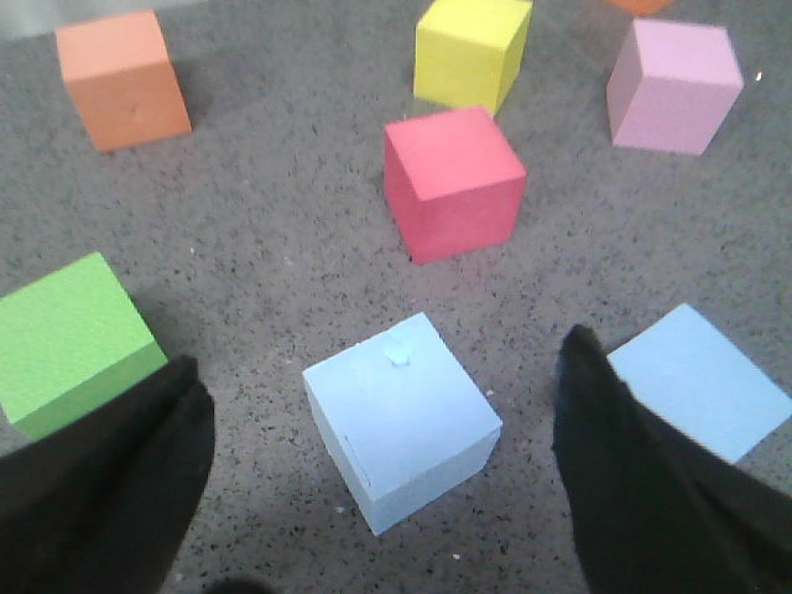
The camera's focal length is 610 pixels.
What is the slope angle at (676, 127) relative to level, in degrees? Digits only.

89

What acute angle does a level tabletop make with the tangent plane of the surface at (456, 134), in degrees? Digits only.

1

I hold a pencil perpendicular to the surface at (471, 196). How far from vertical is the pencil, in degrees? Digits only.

89

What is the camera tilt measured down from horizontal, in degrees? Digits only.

57

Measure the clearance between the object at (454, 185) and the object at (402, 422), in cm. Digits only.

6.7

